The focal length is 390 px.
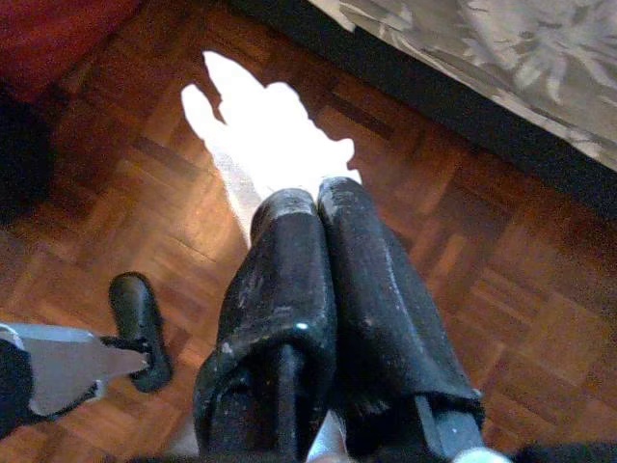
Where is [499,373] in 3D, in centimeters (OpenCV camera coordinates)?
(36.1, 26.4, 72.3)

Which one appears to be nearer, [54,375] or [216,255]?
[54,375]

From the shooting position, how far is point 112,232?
666 mm

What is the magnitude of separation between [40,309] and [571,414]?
0.980 meters

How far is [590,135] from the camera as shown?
476mm

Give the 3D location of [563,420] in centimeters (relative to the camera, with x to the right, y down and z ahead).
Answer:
(48.5, 35.4, 73.3)

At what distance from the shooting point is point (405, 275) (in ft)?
0.206

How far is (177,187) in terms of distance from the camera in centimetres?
66.6

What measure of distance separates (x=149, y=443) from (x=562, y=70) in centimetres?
80.6

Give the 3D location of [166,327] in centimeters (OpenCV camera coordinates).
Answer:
(-24.2, 16.5, 67.3)

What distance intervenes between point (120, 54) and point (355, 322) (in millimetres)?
740

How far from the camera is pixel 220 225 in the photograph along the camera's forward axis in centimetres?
67.1

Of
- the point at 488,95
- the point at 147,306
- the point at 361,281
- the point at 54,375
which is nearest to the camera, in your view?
the point at 361,281

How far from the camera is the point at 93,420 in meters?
0.669

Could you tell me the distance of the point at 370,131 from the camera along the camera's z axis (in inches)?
26.85

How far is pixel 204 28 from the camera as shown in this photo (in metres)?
0.653

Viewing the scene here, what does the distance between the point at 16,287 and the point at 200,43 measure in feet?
1.695

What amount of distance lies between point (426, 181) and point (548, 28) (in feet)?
1.130

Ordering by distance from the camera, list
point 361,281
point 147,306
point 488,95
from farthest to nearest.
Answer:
point 147,306, point 488,95, point 361,281

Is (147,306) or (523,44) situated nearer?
(523,44)

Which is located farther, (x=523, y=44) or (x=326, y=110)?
(x=326, y=110)

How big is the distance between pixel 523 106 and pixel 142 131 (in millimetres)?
579

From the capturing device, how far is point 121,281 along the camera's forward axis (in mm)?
650
